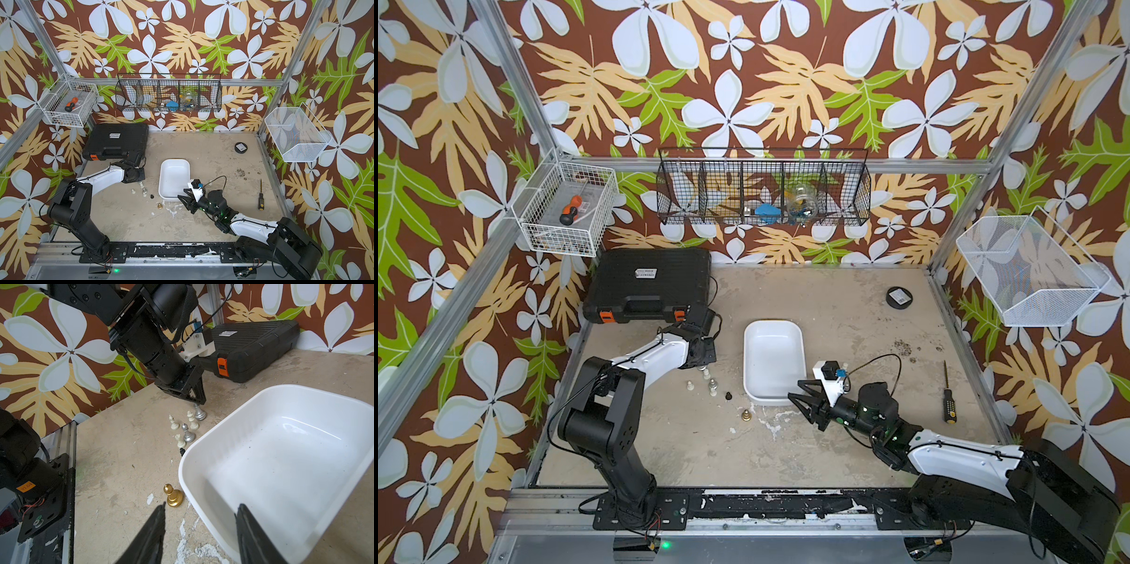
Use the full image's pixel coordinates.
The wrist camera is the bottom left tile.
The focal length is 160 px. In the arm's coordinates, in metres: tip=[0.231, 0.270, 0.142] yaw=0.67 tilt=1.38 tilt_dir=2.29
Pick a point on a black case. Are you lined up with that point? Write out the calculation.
Black case: pixel (251, 347)
Spot straight below the gripper: (221, 551)
Gap right in the picture: about 0.126 m
Gap up in the picture: about 0.401 m
Picture right, in the arm's axes = (cos(yaw), sin(yaw)) = (cos(0.67), sin(0.67)) = (0.784, 0.621)
Picture up, in the arm's axes = (-sin(yaw), cos(yaw)) = (-0.621, 0.784)
Move = gap right * picture right + gap up * picture up = 0.126 * (0.784, 0.621) + 0.401 * (-0.621, 0.784) = (-0.150, 0.393) m
New position = tip + move = (0.231, 0.270) + (-0.150, 0.393) = (0.081, 0.663) m
Length of the move = sqrt((-0.150)^2 + 0.393^2) = 0.421 m
Lined up (within 0.02 m)? 0.421 >= 0.02, so no
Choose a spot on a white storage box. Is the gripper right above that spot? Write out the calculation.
White storage box: pixel (292, 468)
Spot straight below the gripper: (221, 551)
Gap right in the picture: about 0.108 m
Gap up in the picture: about 0.104 m
Picture right, in the arm's axes = (cos(yaw), sin(yaw)) = (cos(0.67), sin(0.67)) = (0.784, 0.621)
Picture up, in the arm's axes = (-sin(yaw), cos(yaw)) = (-0.621, 0.784)
Move = gap right * picture right + gap up * picture up = 0.108 * (0.784, 0.621) + 0.104 * (-0.621, 0.784) = (0.020, 0.149) m
New position = tip + move = (0.231, 0.270) + (0.020, 0.149) = (0.251, 0.419) m
Length of the move = sqrt(0.020^2 + 0.149^2) = 0.150 m
Lined up (within 0.02 m)? 0.150 >= 0.02, so no
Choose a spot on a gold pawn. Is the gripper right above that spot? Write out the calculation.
Gold pawn: pixel (174, 496)
Spot straight below the gripper: (221, 551)
Gap right in the picture: about -0.074 m
Gap up in the picture: about 0.083 m
Picture right, in the arm's axes = (cos(yaw), sin(yaw)) = (cos(0.67), sin(0.67)) = (0.784, 0.621)
Picture up, in the arm's axes = (-sin(yaw), cos(yaw)) = (-0.621, 0.784)
Move = gap right * picture right + gap up * picture up = -0.074 * (0.784, 0.621) + 0.083 * (-0.621, 0.784) = (-0.110, 0.019) m
New position = tip + move = (0.231, 0.270) + (-0.110, 0.019) = (0.121, 0.289) m
Length of the move = sqrt((-0.110)^2 + 0.019^2) = 0.112 m
Lined up (within 0.02 m)? 0.112 >= 0.02, so no
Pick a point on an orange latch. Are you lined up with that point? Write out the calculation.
Orange latch: pixel (222, 367)
Spot straight below the gripper: (221, 551)
Gap right in the picture: about 0.046 m
Gap up in the picture: about 0.412 m
Picture right, in the arm's axes = (cos(yaw), sin(yaw)) = (cos(0.67), sin(0.67)) = (0.784, 0.621)
Picture up, in the arm's axes = (-sin(yaw), cos(yaw)) = (-0.621, 0.784)
Move = gap right * picture right + gap up * picture up = 0.046 * (0.784, 0.621) + 0.412 * (-0.621, 0.784) = (-0.220, 0.352) m
New position = tip + move = (0.231, 0.270) + (-0.220, 0.352) = (0.011, 0.622) m
Length of the move = sqrt((-0.220)^2 + 0.352^2) = 0.415 m
Lined up (within 0.02 m)? 0.415 >= 0.02, so no
